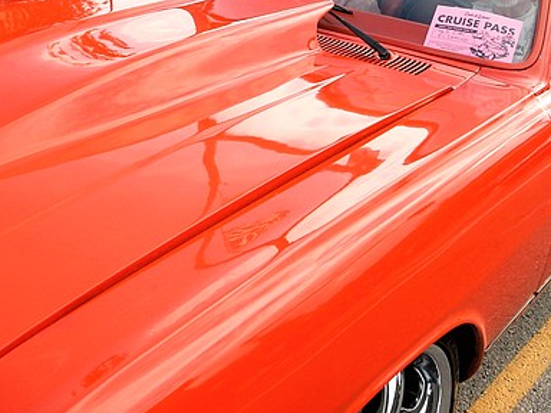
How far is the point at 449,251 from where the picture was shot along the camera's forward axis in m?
1.92

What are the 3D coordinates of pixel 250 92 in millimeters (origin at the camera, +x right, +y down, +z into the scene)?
(-68, -303, 2244)

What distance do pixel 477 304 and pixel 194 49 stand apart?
1014mm

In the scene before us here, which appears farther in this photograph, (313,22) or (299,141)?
(313,22)

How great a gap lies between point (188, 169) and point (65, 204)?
289 millimetres

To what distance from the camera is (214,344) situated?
4.58ft

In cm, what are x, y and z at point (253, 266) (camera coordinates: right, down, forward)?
(-4, 10, 156)

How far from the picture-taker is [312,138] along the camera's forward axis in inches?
79.7

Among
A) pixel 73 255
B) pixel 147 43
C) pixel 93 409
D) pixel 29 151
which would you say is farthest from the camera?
pixel 147 43

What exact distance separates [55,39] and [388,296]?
4.18 ft

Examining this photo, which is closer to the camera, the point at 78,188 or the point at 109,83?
the point at 78,188

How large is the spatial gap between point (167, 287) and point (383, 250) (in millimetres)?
465

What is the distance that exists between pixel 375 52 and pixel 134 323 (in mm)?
1457

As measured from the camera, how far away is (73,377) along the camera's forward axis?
4.24 ft

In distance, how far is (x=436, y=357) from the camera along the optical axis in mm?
2098

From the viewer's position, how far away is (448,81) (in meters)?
2.45

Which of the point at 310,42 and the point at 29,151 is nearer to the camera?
the point at 29,151

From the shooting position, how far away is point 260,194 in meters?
1.78

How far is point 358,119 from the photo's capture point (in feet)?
7.03

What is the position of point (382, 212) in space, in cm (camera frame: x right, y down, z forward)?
(22, 1, 178)

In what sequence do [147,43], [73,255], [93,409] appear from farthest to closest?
1. [147,43]
2. [73,255]
3. [93,409]

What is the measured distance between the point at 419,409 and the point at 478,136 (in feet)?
2.25

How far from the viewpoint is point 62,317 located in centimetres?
141
